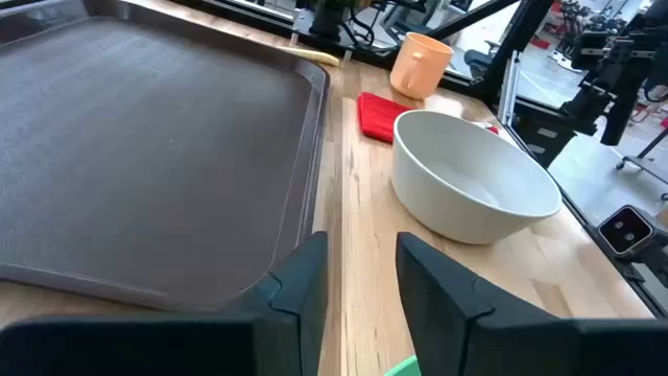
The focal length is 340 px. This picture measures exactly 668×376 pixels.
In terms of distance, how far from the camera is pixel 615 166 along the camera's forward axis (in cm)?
274.8

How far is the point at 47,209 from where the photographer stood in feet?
0.71

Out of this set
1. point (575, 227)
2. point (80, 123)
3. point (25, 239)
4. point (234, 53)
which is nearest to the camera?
point (25, 239)

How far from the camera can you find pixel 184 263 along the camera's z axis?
0.711ft

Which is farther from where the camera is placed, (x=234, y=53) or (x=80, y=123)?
(x=234, y=53)

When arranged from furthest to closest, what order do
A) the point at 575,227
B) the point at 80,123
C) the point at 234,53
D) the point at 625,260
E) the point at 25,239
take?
the point at 234,53
the point at 575,227
the point at 625,260
the point at 80,123
the point at 25,239

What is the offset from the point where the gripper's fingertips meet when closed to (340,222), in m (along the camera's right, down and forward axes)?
(-0.006, 0.009, 0.186)

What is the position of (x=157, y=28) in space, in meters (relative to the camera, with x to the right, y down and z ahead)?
(-0.271, -0.245, 0.506)

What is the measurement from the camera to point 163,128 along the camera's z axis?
0.32m

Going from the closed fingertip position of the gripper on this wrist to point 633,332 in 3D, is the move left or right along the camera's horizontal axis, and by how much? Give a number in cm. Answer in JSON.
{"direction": "right", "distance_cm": 2.1}

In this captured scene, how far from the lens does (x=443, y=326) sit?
7.0cm

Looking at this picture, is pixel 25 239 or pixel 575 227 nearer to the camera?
pixel 25 239

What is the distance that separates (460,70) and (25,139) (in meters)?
0.80

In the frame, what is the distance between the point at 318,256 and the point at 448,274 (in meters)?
0.03

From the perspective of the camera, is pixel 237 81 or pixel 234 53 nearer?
pixel 237 81

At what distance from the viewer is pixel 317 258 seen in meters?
0.08

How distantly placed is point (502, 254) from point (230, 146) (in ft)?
0.94

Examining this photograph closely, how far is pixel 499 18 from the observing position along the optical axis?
69.4 cm

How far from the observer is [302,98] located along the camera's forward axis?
1.531 feet

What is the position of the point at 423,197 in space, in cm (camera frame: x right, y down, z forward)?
(7.6, 0.6, 29.8)

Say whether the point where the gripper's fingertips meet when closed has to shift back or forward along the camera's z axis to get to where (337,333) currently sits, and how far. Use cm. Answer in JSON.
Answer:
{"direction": "forward", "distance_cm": 10.5}

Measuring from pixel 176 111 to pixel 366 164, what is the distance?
21.1 centimetres

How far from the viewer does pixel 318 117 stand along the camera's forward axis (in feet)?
1.37

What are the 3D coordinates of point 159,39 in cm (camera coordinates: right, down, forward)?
(-25.5, -21.9, 48.2)

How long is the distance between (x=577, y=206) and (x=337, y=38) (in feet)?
1.66

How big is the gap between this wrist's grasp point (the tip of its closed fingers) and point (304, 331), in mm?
46

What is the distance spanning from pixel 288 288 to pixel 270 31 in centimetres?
70.4
